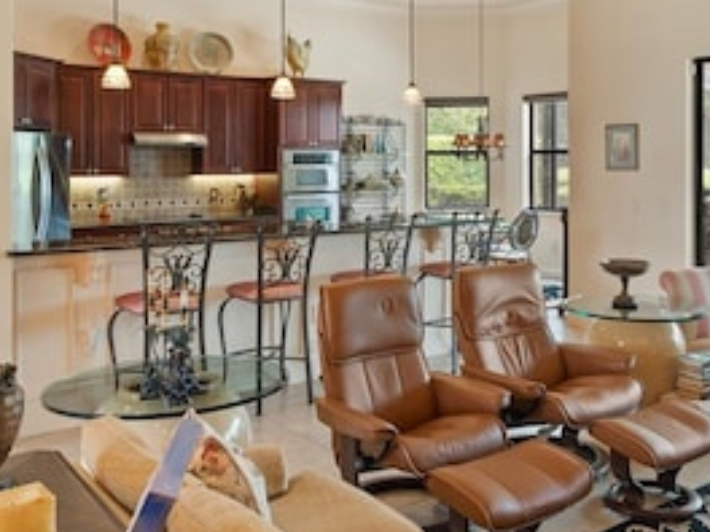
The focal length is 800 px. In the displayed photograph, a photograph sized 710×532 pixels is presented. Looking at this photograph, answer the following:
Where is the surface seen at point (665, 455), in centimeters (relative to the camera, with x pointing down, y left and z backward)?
(77, -129, -327)

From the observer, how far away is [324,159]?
30.9 feet

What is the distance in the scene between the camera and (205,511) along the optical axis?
179 cm

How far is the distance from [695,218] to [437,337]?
7.66 feet

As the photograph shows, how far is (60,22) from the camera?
27.0 ft

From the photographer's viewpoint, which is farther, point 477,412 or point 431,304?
point 431,304

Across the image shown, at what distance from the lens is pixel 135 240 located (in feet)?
17.0

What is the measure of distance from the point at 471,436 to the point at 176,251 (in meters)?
2.58

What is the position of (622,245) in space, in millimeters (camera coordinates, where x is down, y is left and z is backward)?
(-177, -2303, -6668)

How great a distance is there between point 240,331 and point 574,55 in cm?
375

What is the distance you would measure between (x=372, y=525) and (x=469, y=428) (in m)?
0.91

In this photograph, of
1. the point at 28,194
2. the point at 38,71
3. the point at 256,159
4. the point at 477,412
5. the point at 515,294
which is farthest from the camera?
the point at 256,159

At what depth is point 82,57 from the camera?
8.35 metres

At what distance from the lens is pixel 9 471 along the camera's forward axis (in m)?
2.22

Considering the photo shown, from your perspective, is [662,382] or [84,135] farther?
[84,135]

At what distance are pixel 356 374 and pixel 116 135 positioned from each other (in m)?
5.56

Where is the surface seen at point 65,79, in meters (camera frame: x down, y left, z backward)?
(-1.80, 2.69, -7.86)

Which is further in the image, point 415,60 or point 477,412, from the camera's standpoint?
point 415,60

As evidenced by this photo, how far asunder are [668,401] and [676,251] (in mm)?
2822

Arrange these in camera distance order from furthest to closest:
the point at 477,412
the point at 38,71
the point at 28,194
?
the point at 38,71 → the point at 28,194 → the point at 477,412

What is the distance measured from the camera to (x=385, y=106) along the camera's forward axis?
1042 cm

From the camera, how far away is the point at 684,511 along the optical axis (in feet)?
11.3

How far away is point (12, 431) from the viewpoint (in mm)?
2042
